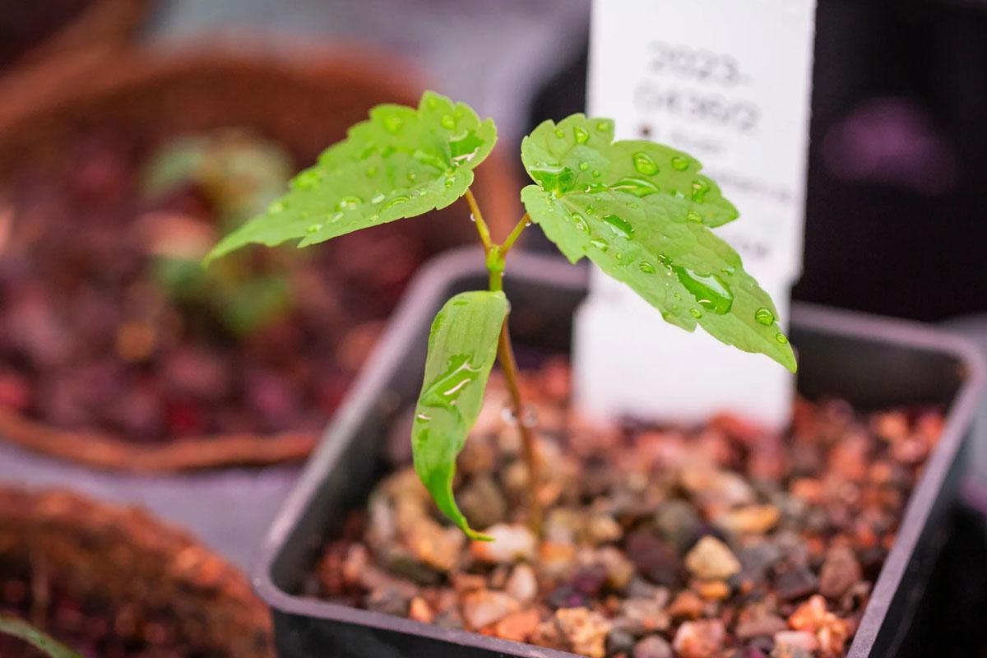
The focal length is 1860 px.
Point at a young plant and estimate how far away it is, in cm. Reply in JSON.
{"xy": [569, 206], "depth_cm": 21.3}
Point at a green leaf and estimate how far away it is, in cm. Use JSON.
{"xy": [376, 174], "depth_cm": 22.7}
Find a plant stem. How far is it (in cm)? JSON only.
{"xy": [510, 361], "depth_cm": 23.4}
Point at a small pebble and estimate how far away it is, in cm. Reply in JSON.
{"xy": [505, 544], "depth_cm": 25.2}
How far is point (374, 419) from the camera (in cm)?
26.9
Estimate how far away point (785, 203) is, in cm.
25.6
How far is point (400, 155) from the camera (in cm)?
22.8
